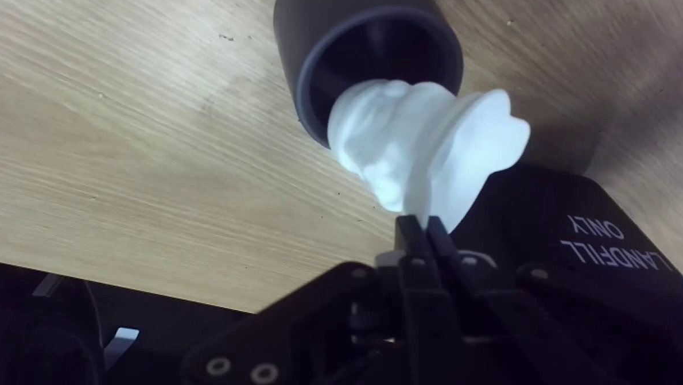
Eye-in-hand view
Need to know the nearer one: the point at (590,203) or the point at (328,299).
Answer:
Between the point at (590,203) and the point at (328,299), the one closer to the camera is the point at (328,299).
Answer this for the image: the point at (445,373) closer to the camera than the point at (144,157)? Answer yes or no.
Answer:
yes
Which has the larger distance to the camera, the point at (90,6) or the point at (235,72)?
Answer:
From the camera's viewpoint, the farther of the point at (90,6) and the point at (235,72) is the point at (235,72).
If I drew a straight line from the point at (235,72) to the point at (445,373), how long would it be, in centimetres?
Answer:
The vector from the point at (235,72) to the point at (445,373) has a length of 24.5 centimeters.
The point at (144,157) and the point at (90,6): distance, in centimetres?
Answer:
The point at (144,157) and the point at (90,6) sit about 11.2 centimeters from each other.
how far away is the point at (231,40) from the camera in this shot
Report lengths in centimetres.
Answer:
The range from the camera to the point at (231,40) is 25.9 centimeters.
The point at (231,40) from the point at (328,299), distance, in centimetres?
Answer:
The actual distance between the point at (231,40) and the point at (328,299) is close to 20.4 centimeters.
